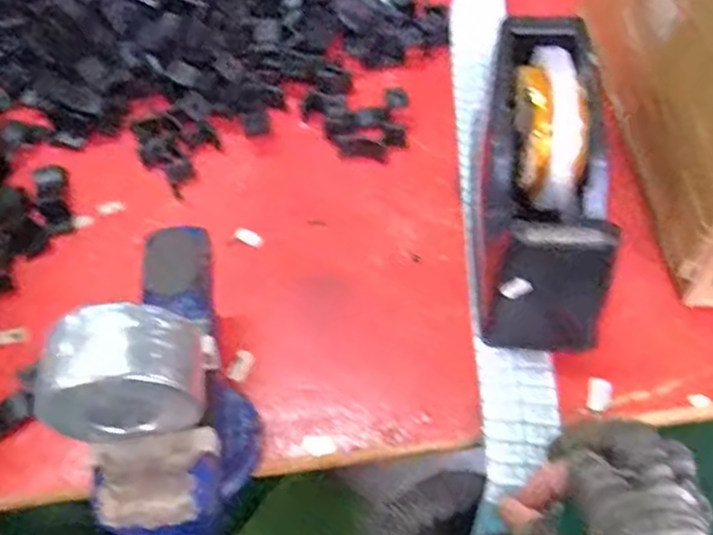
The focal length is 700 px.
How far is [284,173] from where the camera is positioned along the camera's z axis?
0.523m

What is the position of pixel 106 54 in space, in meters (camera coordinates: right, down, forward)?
(-0.193, -0.164, 0.542)

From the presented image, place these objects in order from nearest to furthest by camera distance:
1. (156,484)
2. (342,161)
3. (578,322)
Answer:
1. (156,484)
2. (578,322)
3. (342,161)

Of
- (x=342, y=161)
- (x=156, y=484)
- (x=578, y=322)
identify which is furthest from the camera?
(x=342, y=161)

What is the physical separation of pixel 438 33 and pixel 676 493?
1.342 feet

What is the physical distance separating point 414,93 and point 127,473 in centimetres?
37.3

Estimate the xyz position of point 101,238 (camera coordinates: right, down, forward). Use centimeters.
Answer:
(-18.1, -2.0, 49.9)

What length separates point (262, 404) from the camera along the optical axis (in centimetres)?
41.0

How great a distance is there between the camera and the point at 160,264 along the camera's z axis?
387 millimetres

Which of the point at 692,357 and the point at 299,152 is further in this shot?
the point at 299,152

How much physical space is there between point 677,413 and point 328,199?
0.265 m

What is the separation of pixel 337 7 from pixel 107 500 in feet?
1.421

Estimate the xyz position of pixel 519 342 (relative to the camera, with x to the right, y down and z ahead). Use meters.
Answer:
(0.097, 0.044, 0.418)

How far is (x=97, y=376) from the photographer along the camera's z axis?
269 mm

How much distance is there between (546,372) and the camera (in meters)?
0.411

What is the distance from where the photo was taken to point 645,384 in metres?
0.409

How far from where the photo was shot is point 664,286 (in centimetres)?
43.8

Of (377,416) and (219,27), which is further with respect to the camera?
(219,27)

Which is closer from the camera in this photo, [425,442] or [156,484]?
[156,484]

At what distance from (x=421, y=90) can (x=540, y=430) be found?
290 millimetres

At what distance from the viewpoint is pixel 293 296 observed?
459mm

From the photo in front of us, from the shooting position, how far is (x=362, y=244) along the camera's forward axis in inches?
18.91

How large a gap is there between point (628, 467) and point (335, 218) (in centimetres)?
25.4
